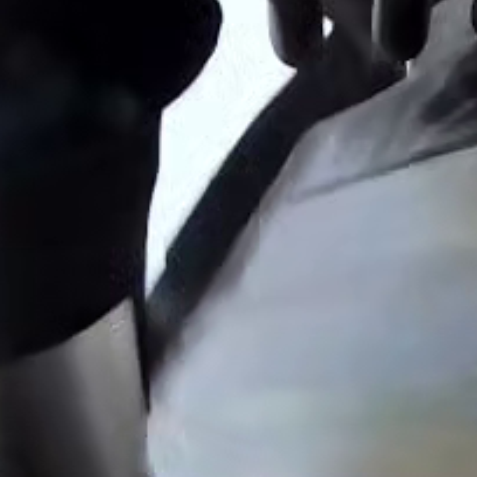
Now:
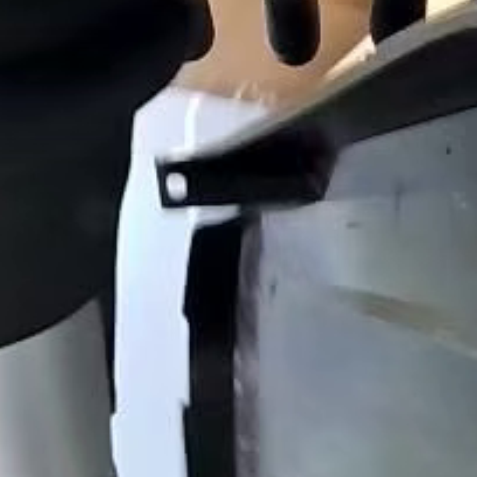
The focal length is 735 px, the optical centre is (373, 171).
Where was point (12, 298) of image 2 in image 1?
on the gripper
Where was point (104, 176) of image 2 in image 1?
on the gripper
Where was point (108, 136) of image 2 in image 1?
on the gripper
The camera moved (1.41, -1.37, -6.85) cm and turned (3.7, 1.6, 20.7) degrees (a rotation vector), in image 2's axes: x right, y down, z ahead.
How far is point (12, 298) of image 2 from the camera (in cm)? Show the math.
In image 1: it moves with the camera, so can't triangulate
Depth by eye: about 6.5 cm
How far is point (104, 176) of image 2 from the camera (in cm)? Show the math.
In image 1: it moves with the camera, so can't triangulate
Depth by eye: about 6.5 cm
